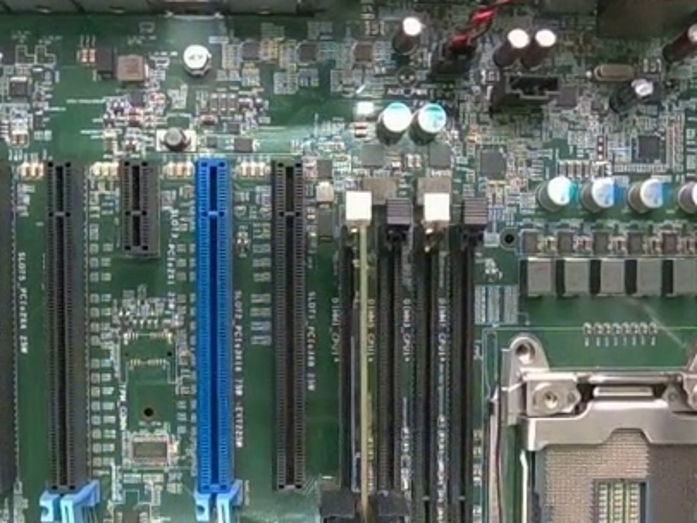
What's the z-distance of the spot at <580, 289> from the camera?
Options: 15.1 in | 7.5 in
7.5 in
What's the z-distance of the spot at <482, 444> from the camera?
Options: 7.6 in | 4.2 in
7.6 in
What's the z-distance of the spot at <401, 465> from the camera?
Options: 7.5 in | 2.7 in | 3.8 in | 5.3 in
7.5 in
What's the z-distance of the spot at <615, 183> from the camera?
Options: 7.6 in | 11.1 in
7.6 in
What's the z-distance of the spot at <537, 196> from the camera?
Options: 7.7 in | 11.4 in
7.7 in
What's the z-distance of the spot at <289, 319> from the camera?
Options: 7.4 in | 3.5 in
7.4 in
